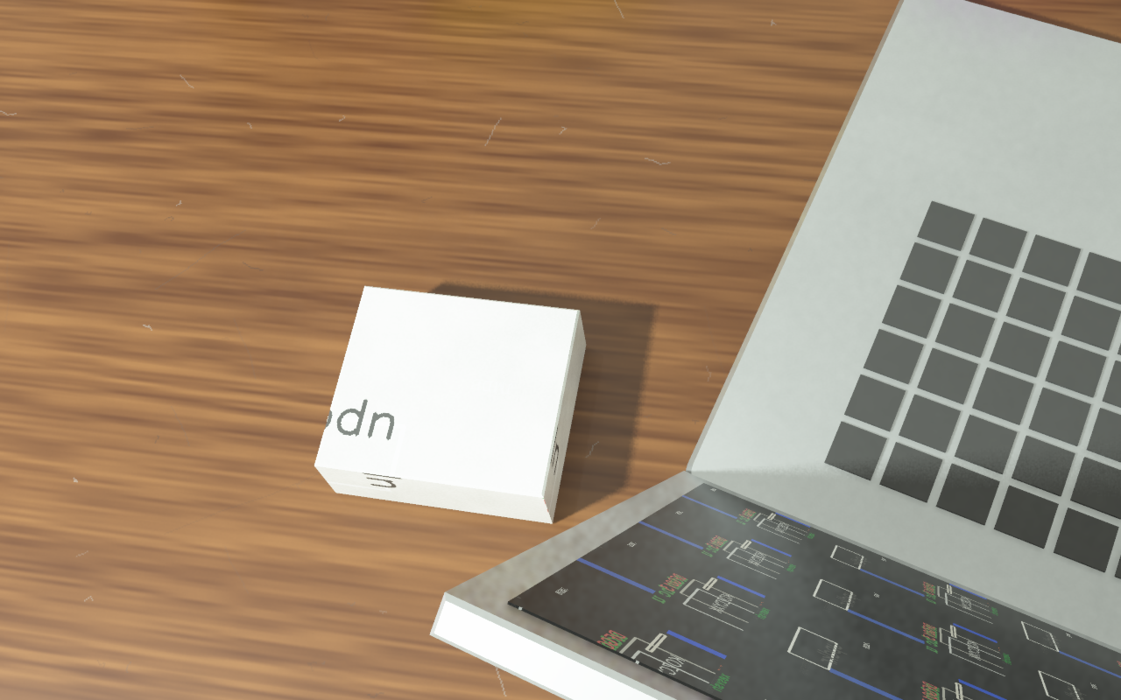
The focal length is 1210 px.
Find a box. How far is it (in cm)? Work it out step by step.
Pixel: (454, 403)
Opposite edges: (337, 384), (572, 417)
Span in pixels = sqrt((572 - 337)**2 + (417 - 384)**2) = 237 px
Actual span ~ 8.1 cm
Depth = focal length * actual span / span in pixels = 1210 * 8.1 / 237 = 41.4 cm
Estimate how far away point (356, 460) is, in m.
0.404
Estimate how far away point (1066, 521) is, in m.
0.387
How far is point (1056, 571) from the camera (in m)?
0.382
